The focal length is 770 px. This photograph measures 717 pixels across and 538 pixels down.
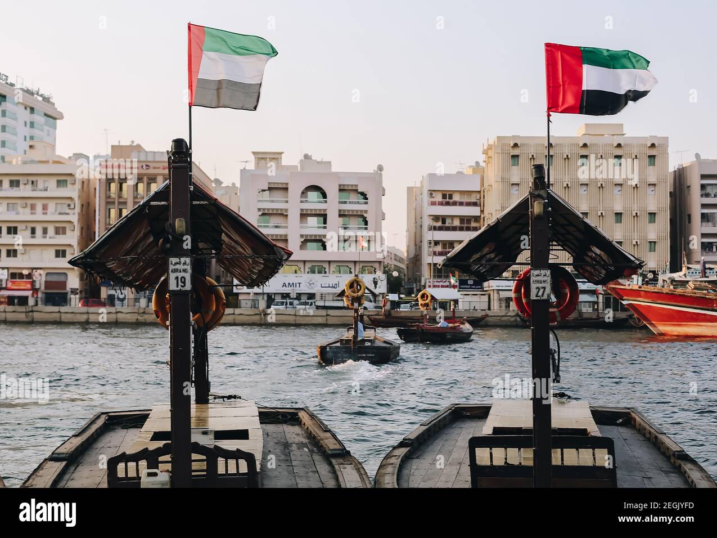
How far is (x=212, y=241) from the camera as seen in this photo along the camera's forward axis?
38.0 ft

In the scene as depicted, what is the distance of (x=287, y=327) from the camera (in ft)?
216

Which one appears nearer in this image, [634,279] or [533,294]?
[533,294]

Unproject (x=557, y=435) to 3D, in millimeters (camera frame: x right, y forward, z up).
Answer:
(2627, 10147, -2193)

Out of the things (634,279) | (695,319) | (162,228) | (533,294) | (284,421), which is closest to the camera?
(533,294)

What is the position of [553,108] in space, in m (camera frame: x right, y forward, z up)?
(2.42, 9.55, 1.99)

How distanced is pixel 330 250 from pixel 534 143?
22725mm

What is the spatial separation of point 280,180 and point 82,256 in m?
68.3

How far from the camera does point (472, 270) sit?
478 inches

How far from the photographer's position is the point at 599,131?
78.3 meters

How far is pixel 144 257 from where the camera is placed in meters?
9.00

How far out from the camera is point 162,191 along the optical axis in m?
9.10

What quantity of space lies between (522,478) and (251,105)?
5468mm

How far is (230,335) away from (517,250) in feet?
156

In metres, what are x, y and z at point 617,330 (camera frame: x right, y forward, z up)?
(21.59, 64.18, -5.14)

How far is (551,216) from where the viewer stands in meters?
10.0

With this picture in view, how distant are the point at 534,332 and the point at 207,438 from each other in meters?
4.31

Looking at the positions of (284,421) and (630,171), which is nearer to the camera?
(284,421)

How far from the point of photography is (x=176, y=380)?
8.03 meters

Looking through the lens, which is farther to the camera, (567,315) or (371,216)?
(371,216)

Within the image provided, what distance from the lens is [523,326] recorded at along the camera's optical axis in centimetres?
6823

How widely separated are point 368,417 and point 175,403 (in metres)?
14.9

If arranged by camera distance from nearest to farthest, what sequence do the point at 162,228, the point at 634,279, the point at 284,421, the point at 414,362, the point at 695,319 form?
1. the point at 162,228
2. the point at 284,421
3. the point at 414,362
4. the point at 695,319
5. the point at 634,279
